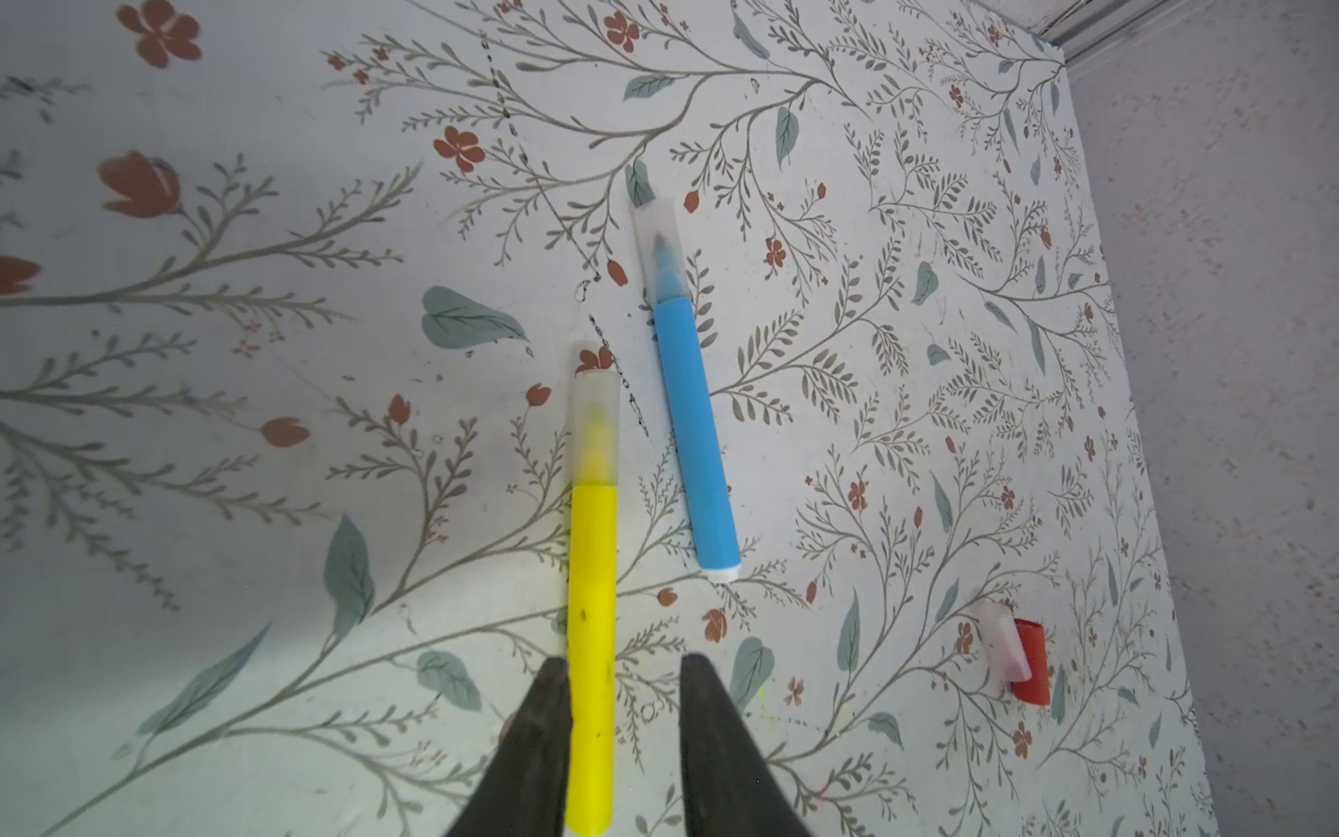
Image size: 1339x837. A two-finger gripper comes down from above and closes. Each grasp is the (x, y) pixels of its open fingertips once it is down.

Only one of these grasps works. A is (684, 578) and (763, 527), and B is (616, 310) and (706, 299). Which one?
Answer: B

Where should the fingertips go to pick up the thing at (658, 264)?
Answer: [[642, 399], [716, 387]]

